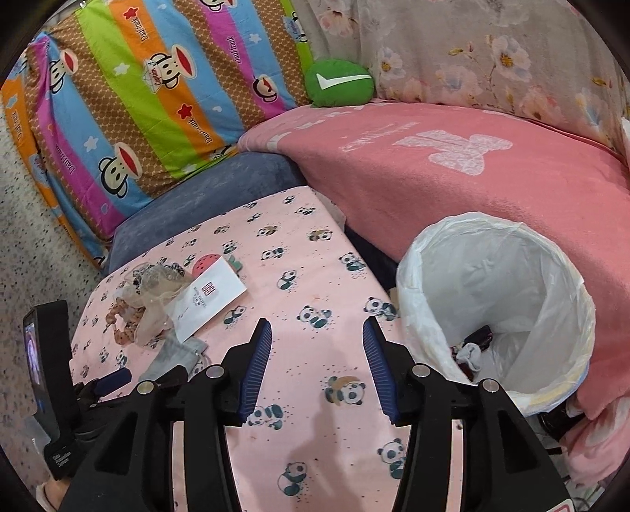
Measured in 3D, the distance from the pouch located at (177,355) to pixel (421,249) is 31.9 cm.
The estimated depth of the pouch located at (177,355) from the camera is 25.6 cm.
The distance separating the pink blanket located at (453,173) and the white-lined trash bin located at (508,299) is roughly 22.8 cm.
The camera sees pixel (178,110) at a depth of 73.1 cm.
Relative to the camera, the blue seat cushion located at (205,193) sits at a depth of 72.4 cm.
The image puts the pink blanket located at (453,173) at a depth of 33.6 cm.
distance from the green cushion located at (339,83) to pixel (138,344) is roughly 129.4 cm
